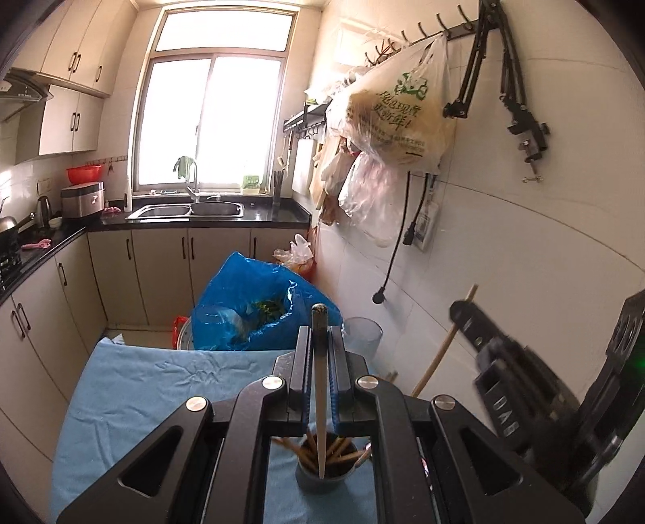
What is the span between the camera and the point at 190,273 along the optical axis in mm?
1340

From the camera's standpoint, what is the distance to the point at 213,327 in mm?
688

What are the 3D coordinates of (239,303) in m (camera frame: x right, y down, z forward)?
(-0.265, 0.109, 0.774)

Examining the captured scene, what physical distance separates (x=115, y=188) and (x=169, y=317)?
1.126 metres

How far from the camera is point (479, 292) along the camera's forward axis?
409 millimetres

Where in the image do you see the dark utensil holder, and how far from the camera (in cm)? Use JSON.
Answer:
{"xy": [328, 479], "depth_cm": 23.3}

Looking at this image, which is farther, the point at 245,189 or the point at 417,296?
the point at 245,189

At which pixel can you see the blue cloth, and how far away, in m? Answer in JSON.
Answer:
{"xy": [133, 399], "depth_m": 0.338}

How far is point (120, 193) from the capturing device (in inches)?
54.78

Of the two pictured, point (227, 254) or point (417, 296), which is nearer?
point (417, 296)

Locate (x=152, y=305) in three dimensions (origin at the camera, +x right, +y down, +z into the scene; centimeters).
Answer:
(-109.7, 23.1, 133.5)

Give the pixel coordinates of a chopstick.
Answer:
[321,403]

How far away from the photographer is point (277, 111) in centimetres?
157.5

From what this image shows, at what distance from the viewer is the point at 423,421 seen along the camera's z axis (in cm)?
6.3

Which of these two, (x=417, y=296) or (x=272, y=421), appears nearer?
(x=272, y=421)

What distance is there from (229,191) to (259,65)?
1.092 metres

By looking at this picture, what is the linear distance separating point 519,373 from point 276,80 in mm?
2142

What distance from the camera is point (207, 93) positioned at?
54.96 inches

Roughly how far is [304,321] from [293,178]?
1.339 meters

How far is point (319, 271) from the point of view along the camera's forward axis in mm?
1270
